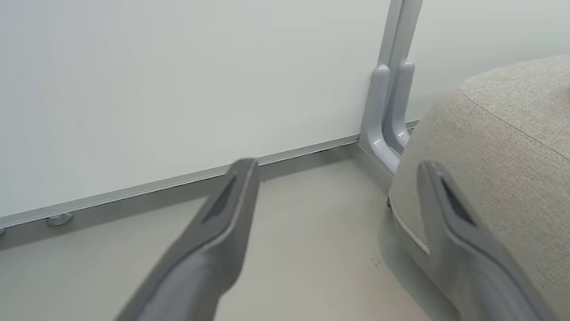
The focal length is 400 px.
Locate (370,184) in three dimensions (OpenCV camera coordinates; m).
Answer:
(0.180, 0.049, 0.815)

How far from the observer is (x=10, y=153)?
54.0cm

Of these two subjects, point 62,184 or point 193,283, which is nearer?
point 193,283

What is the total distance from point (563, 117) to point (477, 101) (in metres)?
0.097

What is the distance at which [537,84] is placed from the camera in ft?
1.517

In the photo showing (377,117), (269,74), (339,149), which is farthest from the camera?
(339,149)

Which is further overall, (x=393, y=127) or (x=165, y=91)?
(x=393, y=127)

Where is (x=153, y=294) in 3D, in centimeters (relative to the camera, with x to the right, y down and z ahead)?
(-2.2, 2.2, 6.9)

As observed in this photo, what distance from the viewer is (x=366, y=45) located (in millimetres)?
704

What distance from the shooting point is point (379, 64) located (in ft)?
2.434

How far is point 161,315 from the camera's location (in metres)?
0.065

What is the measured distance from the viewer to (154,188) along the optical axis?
2.209 feet

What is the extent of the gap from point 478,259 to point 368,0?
0.653 metres

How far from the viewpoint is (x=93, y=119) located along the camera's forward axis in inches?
22.16

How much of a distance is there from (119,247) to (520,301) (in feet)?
2.189

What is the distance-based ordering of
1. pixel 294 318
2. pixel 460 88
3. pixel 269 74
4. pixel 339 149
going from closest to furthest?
pixel 460 88 < pixel 294 318 < pixel 269 74 < pixel 339 149

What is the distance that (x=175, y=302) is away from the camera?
67mm

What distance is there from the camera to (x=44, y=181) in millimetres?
582

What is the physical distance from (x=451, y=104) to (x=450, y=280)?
460mm

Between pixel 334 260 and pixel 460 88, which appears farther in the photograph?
pixel 334 260

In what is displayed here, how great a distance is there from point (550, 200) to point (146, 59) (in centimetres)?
51.5

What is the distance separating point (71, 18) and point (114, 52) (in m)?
0.062

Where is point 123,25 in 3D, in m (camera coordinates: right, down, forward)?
(-0.201, -0.169, 0.511)
